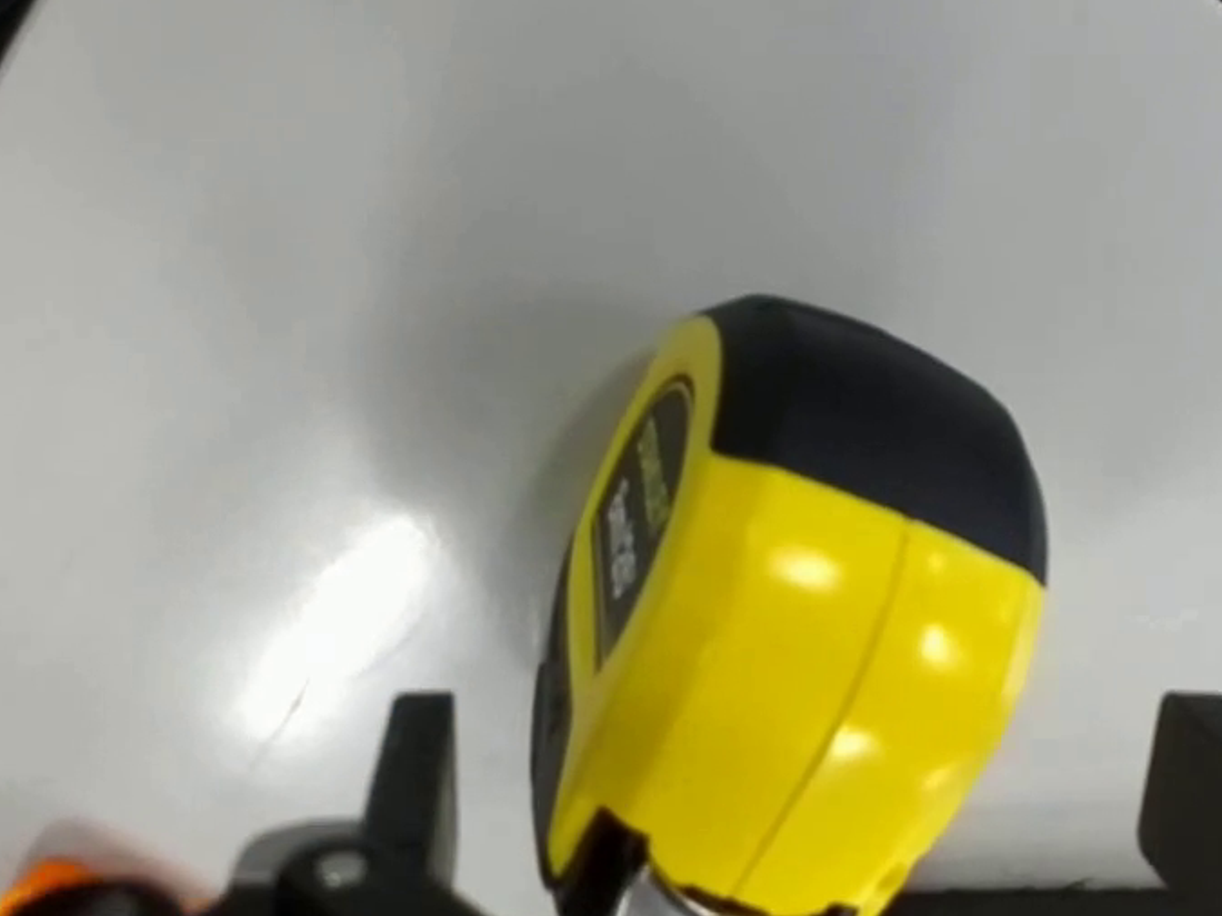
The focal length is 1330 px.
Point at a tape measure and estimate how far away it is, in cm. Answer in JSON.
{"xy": [811, 645], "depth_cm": 14.4}
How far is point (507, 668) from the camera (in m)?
0.229
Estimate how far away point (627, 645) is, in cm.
15.3
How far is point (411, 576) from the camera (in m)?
0.224
